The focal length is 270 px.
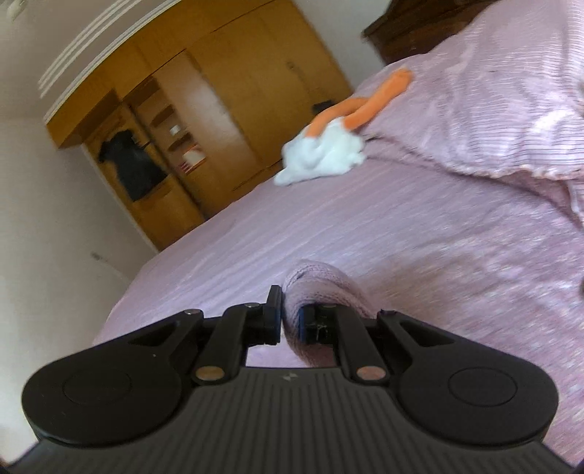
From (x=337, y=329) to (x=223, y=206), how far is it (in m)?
2.962

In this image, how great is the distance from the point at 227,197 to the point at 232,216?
68.26 inches

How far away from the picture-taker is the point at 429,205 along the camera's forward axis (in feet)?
1.417

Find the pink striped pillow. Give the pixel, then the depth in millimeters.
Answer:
(493, 109), 331 millimeters

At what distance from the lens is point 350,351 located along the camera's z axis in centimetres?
6.4

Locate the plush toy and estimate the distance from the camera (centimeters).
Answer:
[325, 153], 87.2 centimeters

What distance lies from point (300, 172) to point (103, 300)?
233.3cm

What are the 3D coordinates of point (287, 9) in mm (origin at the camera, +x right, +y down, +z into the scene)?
(-62, -2232, 2170)

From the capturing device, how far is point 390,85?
2.604ft

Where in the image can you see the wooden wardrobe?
[226, 109]

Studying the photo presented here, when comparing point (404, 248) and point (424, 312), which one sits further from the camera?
point (404, 248)

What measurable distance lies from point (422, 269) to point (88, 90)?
3442 millimetres

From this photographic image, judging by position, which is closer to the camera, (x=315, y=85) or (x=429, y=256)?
(x=429, y=256)

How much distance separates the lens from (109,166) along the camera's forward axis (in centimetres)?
293.9

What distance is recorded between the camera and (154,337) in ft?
0.233

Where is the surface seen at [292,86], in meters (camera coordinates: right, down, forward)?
(-0.001, -1.396, 2.497)

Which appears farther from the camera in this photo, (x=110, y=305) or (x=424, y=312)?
(x=110, y=305)

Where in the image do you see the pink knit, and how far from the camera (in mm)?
(321, 288), 116 mm

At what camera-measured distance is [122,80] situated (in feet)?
7.168

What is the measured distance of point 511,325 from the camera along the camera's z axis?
184 mm

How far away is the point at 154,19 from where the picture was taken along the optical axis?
198.9 centimetres
